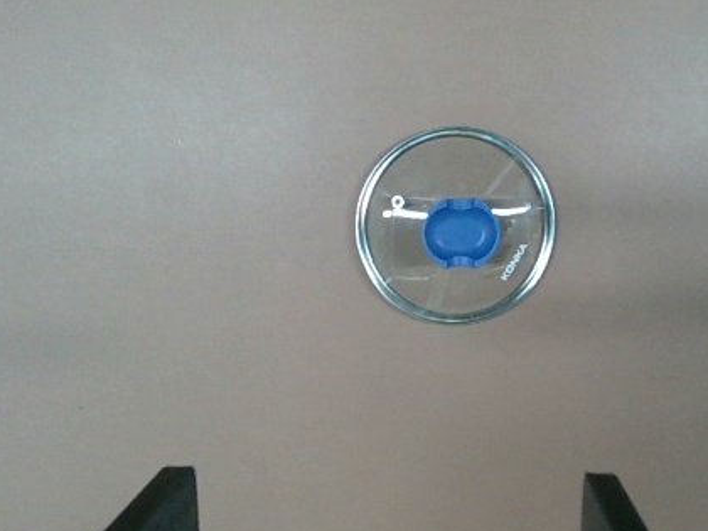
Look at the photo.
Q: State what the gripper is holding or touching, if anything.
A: The gripper doesn't appear to be holding or touching anything.
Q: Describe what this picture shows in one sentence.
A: A round clear glass lid with a blue knob lies on a plain beige-grey surface, with two dark gripper fingertips visible at the bottom edge.
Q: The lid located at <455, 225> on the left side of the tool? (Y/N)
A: N
